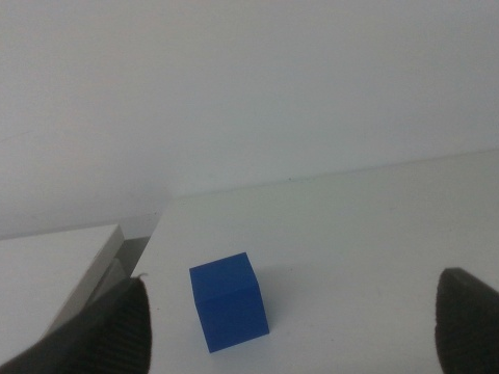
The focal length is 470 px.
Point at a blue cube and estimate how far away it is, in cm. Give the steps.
Pixel: (228, 302)
Opposite edges: (216, 260), (240, 341)
Size in the image = √((240 - 216)² + (341 - 260)²) = 84 px
Real size ≈ 6.9 cm
Distance = focal length · real size / size in the image = 470 · 6.9 / 84 = 38.6 cm
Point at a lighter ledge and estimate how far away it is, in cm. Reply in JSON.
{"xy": [29, 275], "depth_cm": 54.0}
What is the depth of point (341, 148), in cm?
62.7
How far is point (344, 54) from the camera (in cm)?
57.2
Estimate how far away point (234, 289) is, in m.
0.358
